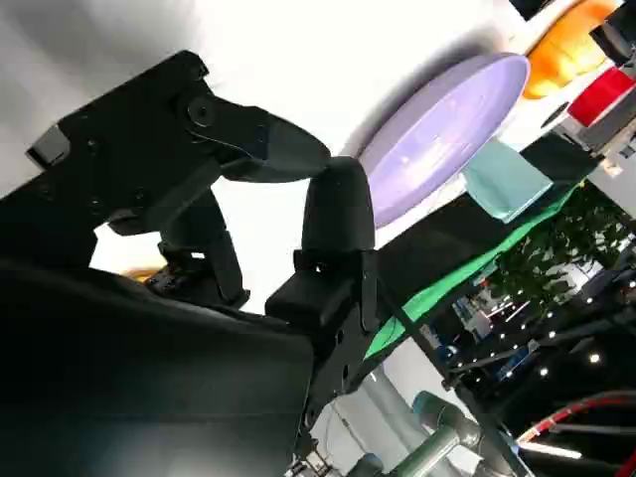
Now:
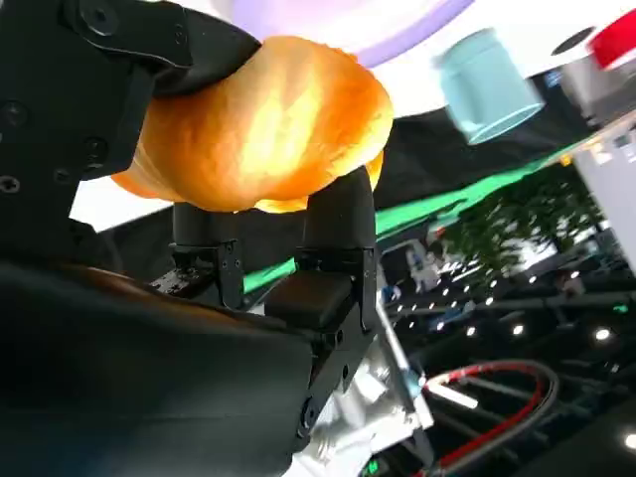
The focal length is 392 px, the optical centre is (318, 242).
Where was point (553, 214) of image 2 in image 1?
[586, 231]
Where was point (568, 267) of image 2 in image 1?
[624, 278]
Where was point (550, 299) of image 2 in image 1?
[616, 316]
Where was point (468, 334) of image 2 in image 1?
[542, 376]
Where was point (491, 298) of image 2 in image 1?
[553, 331]
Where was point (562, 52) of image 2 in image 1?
[550, 122]
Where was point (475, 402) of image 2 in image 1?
[578, 452]
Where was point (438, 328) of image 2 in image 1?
[508, 376]
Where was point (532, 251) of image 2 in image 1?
[579, 273]
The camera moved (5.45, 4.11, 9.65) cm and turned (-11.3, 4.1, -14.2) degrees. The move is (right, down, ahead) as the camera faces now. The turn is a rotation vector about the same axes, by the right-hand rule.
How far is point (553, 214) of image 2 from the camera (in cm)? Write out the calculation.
Match in image 1: (586, 231)
Lens distortion: small
With the camera's turn undone = (586, 231) rotated by (11.3, -4.1, 14.2) degrees = (553, 216)
Shift in y = 216 − 214 = 2 px, too small to triangulate
Depth ≈ 390.6 cm
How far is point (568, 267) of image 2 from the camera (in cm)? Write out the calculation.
Match in image 1: (624, 278)
Lens distortion: small
With the camera's turn undone = (624, 278) rotated by (11.3, -4.1, 14.2) degrees = (569, 267)
Shift in x = 569 − 568 = 1 px, too small to triangulate
Depth ≈ 439.9 cm
